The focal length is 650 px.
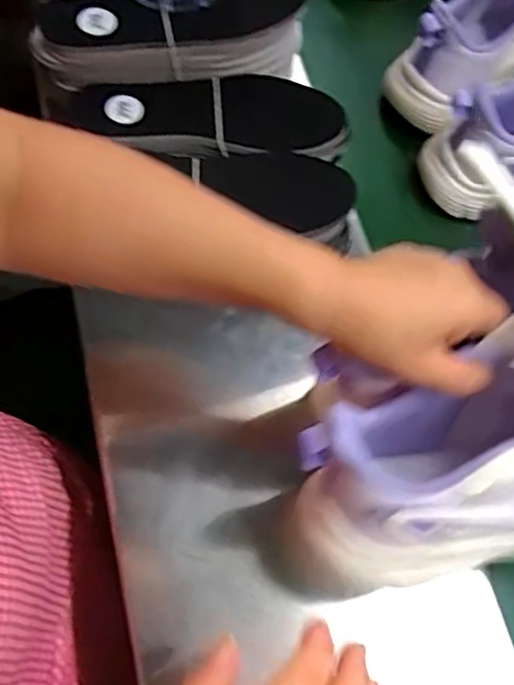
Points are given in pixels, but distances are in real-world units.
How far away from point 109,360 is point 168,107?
0.217 meters

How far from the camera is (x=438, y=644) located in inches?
17.41

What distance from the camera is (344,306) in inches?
12.89

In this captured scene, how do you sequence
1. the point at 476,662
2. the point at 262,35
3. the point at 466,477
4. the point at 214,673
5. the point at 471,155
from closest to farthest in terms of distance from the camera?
1. the point at 214,673
2. the point at 466,477
3. the point at 471,155
4. the point at 476,662
5. the point at 262,35

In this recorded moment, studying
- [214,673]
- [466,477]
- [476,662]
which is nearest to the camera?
[214,673]

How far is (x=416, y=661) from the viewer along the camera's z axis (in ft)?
1.455

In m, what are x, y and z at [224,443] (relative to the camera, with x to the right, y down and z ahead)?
(-0.029, 0.090, 0.579)

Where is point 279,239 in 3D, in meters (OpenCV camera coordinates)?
(0.012, -0.053, 0.336)

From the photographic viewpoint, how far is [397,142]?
611 mm

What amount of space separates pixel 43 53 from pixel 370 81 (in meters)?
0.293

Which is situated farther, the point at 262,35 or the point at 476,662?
the point at 262,35

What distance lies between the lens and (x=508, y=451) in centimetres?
31.5

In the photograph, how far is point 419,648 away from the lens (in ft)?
1.458

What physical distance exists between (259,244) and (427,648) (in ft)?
1.006

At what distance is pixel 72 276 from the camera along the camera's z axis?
34.3 cm

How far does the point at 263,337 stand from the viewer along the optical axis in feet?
1.634

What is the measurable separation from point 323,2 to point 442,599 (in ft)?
1.826

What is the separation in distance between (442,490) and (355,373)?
79 millimetres

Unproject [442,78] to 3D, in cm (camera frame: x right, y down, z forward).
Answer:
(16.0, -22.8, 56.0)

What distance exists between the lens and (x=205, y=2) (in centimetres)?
49.5

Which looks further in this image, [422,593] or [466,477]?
[422,593]

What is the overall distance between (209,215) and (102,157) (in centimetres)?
6.0
